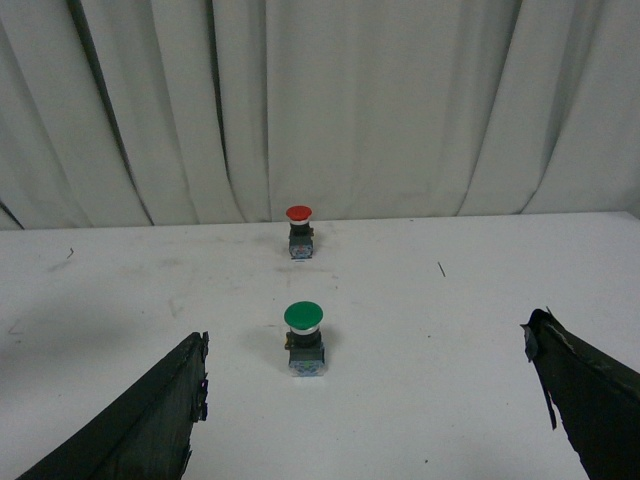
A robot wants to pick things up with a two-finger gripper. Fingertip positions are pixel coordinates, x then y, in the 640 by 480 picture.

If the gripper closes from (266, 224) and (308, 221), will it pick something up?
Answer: No

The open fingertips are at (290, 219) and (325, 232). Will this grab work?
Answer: Yes

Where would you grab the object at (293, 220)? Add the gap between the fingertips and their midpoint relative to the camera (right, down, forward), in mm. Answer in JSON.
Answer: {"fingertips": [[280, 230], [319, 228]], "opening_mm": 57, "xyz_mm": [-31, -23, 597]}

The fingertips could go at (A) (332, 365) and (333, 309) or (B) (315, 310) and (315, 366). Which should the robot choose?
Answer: B

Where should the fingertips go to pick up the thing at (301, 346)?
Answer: [[275, 337], [332, 335]]

